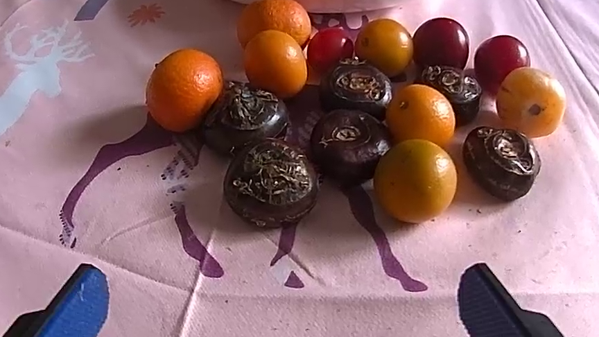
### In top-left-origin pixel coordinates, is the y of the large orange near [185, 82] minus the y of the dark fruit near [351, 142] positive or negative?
Negative

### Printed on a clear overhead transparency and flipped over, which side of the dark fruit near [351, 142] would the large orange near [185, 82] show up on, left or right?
Right

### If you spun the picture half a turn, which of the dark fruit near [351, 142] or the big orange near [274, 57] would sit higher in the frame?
The dark fruit

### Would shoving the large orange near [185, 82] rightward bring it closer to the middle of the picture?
Yes

